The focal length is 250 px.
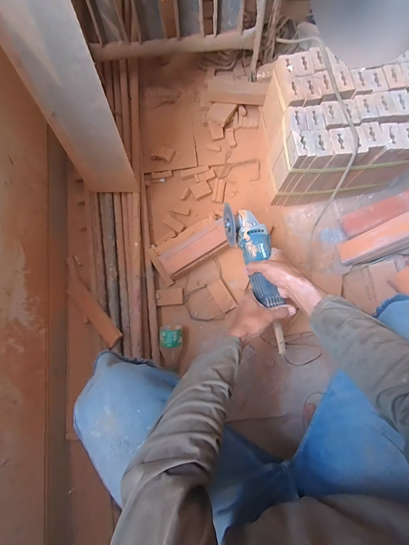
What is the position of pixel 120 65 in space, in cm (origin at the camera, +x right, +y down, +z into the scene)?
(-27.0, -66.8, 81.7)

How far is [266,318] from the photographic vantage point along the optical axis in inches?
18.43

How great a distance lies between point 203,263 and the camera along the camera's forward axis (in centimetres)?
75.3

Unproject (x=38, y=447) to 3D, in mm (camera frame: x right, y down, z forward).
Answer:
(-363, 383, 552)

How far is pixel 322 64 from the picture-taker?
1.919ft

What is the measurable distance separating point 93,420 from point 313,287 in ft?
1.30

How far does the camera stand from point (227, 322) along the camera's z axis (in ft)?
2.34

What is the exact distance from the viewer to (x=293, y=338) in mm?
686

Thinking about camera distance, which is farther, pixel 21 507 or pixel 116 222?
pixel 116 222

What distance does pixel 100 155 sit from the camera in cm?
61.1

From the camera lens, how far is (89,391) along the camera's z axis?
350 mm

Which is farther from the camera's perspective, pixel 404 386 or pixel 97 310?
pixel 97 310

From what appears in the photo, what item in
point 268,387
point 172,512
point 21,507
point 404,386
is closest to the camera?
point 172,512

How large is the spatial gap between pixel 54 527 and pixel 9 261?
595 mm

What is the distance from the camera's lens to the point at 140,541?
216 mm

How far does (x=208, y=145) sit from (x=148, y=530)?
0.86 m

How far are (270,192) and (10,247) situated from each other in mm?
689

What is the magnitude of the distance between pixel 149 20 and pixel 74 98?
1.288 feet

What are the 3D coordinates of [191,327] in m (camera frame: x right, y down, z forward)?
(-0.038, 0.155, 0.716)

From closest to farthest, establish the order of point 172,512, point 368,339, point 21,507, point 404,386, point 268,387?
1. point 172,512
2. point 404,386
3. point 368,339
4. point 21,507
5. point 268,387

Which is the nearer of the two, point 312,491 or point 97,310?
point 312,491

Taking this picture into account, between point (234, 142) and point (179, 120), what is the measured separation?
0.21m

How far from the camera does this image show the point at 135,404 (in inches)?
13.43
